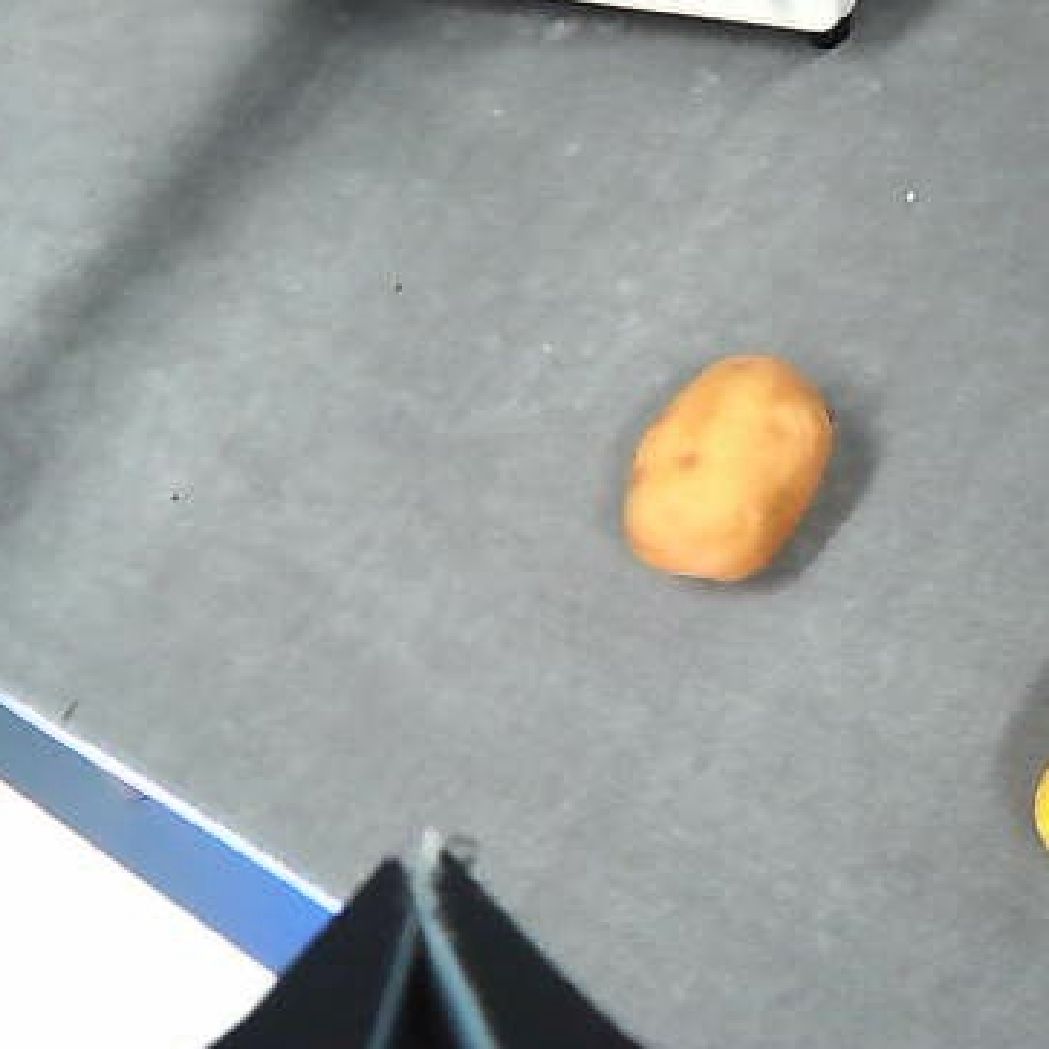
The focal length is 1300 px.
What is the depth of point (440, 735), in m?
0.488
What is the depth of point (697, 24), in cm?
62.5
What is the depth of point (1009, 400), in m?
0.480
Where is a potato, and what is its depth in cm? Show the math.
Position in the image: (732, 460)
Edges: (664, 570), (791, 367)
Size in the image = √((791 − 664)² + (570 − 367)²) = 239 px
Actual size ≈ 8.4 cm
Depth = focal length × actual size ÷ size in the image = 1300 × 8.4 ÷ 239 = 45.7 cm
